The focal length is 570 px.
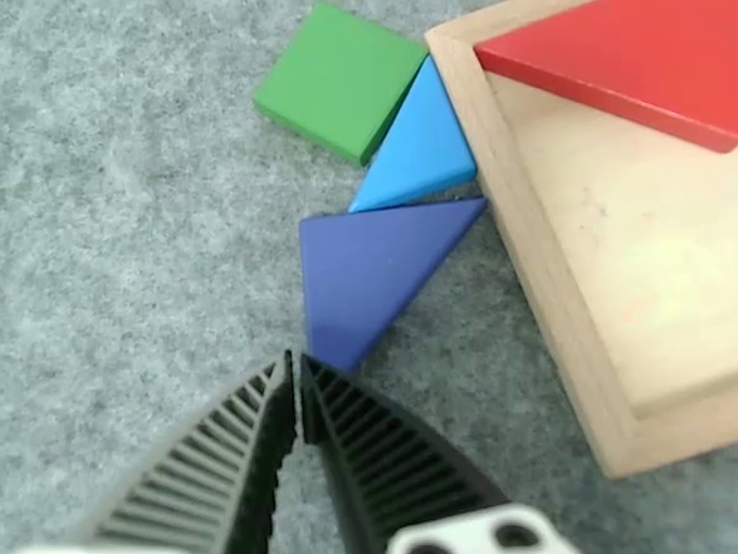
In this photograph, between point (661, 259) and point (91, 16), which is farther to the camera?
point (91, 16)

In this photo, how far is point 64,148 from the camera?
166 mm

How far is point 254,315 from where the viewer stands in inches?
5.83

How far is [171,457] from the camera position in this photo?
0.09m

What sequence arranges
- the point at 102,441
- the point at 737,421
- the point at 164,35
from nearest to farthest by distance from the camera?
1. the point at 737,421
2. the point at 102,441
3. the point at 164,35

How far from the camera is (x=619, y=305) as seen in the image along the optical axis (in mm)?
136

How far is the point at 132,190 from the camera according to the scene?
0.16 meters

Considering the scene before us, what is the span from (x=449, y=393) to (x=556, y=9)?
102 millimetres

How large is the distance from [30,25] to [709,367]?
215mm

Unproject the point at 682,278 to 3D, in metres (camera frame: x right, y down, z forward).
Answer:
(0.074, 0.000, 0.136)

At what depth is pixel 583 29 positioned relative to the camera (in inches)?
5.78

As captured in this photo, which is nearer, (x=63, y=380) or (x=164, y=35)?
(x=63, y=380)

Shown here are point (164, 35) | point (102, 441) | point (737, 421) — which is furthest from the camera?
point (164, 35)

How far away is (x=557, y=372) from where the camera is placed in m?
0.14

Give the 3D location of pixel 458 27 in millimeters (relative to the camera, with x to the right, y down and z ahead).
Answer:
(23, -66, 152)

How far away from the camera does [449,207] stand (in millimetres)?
140

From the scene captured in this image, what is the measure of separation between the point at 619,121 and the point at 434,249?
0.06 metres

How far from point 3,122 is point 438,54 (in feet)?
0.43

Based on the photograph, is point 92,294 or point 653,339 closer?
point 653,339

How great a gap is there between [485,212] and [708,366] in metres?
0.06

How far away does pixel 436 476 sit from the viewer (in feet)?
0.29

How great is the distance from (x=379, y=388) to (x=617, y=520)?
0.06m

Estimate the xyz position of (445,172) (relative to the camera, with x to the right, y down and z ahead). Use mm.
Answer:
(19, -26, 142)
